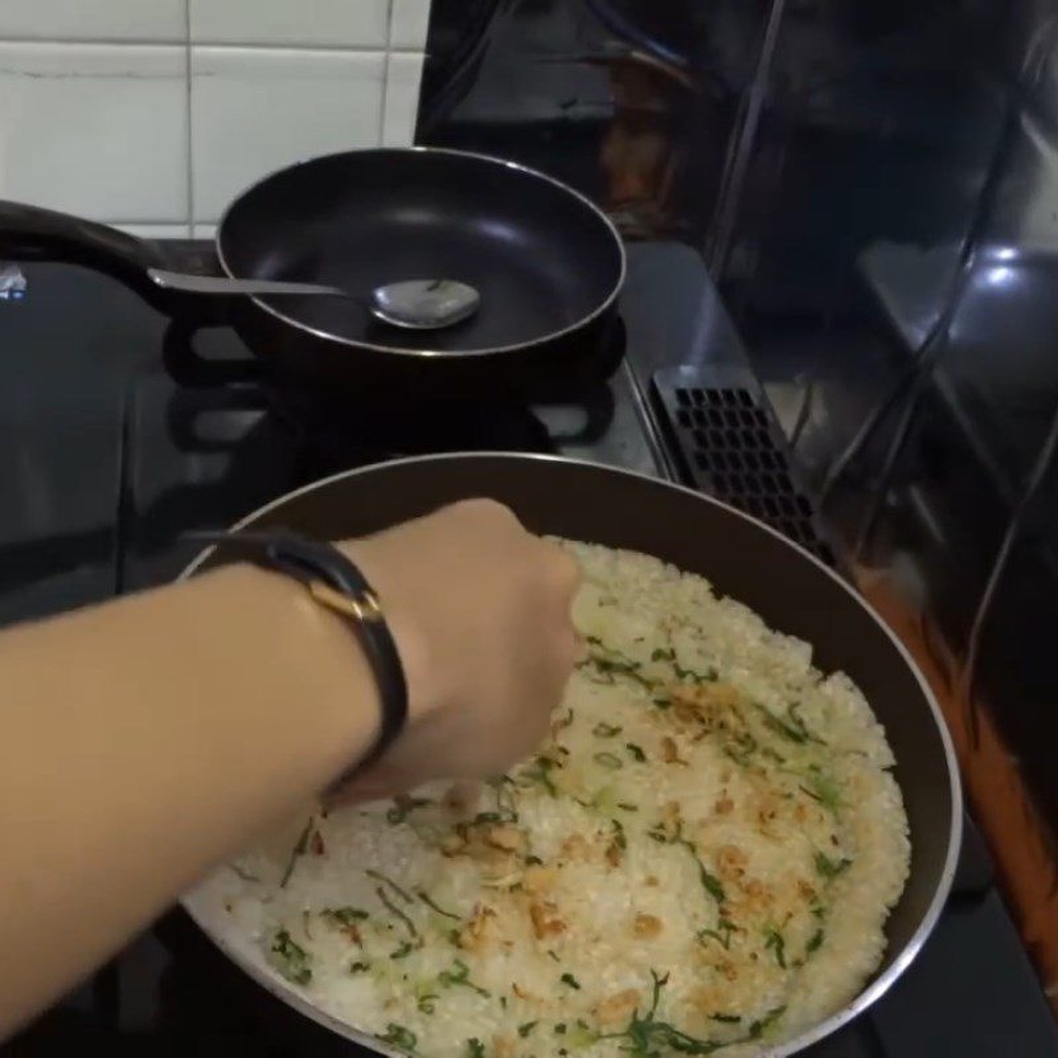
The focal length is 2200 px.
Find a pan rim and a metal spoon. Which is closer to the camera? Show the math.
Pan rim: pixel (435, 355), depth ≈ 91.7 cm
Metal spoon: pixel (380, 303), depth ≈ 100.9 cm
Compare the depths: 91.7 < 100.9
Closer to the camera: pan rim
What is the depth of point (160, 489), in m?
0.95
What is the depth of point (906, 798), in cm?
84.6
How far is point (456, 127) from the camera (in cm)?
115.5
